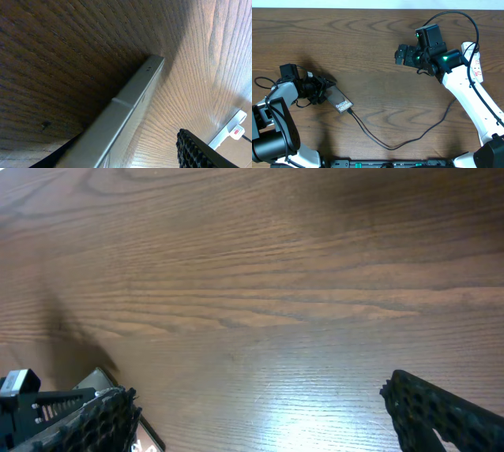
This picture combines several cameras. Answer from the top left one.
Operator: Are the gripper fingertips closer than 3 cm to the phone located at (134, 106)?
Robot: No
